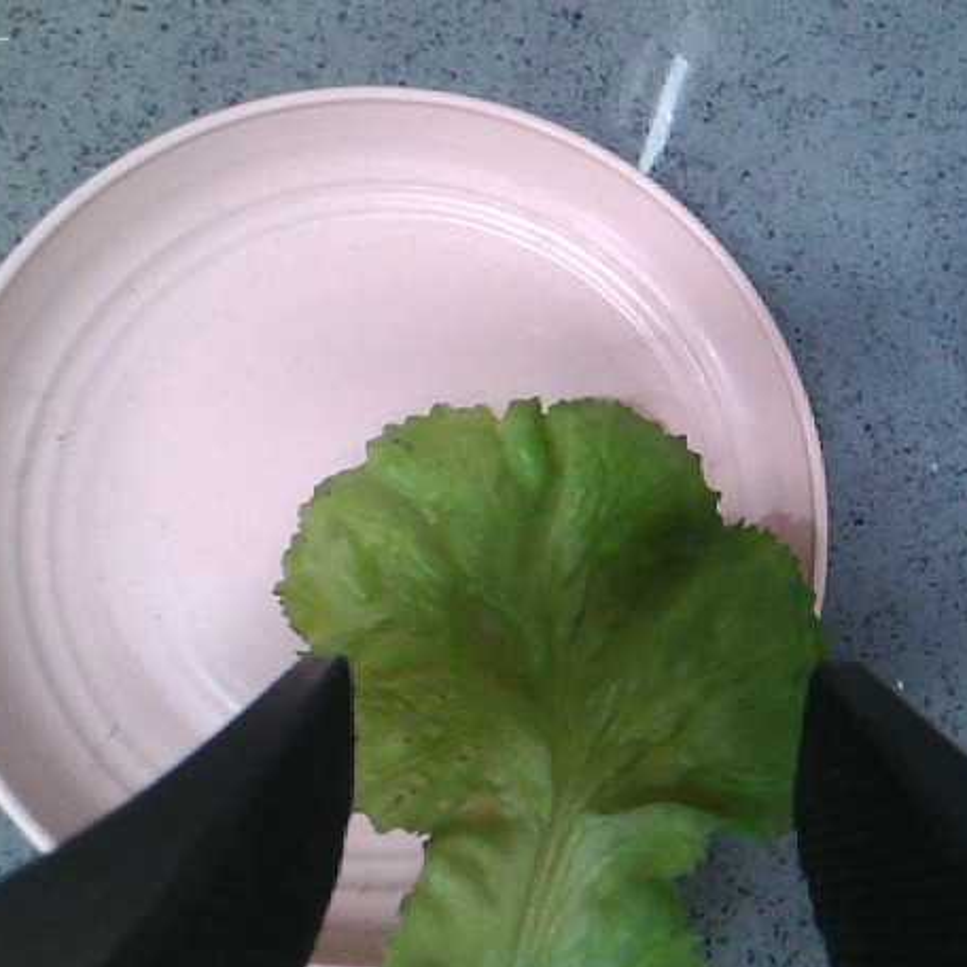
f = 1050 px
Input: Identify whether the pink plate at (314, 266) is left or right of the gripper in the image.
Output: left
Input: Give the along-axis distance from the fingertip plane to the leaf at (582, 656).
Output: 8.6cm
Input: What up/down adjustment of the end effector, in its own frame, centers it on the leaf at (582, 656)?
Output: down: 4.1cm
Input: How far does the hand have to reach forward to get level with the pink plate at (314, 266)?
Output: 15.7cm
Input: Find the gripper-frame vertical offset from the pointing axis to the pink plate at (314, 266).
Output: up: 2.7cm
